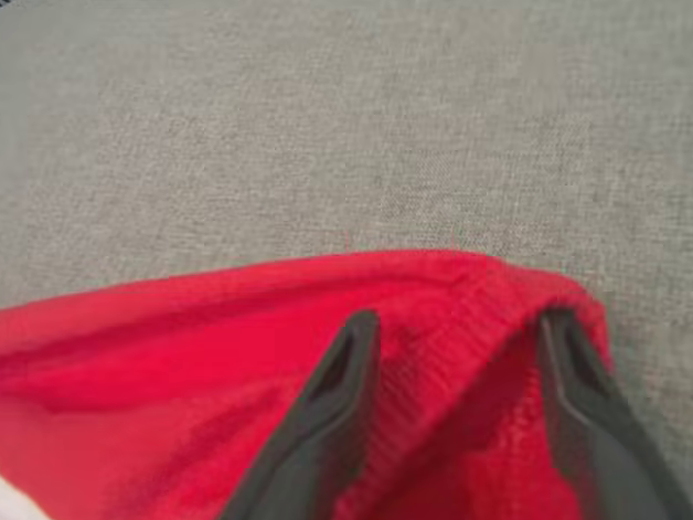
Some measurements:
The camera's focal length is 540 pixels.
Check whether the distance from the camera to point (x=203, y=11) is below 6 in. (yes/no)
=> no
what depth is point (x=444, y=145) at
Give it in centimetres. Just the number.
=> 15.8
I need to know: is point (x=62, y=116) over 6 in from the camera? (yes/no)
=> yes
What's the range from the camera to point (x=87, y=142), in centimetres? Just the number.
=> 28.2
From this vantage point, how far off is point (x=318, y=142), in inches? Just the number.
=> 7.4
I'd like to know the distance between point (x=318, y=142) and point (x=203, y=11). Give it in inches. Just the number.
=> 5.2
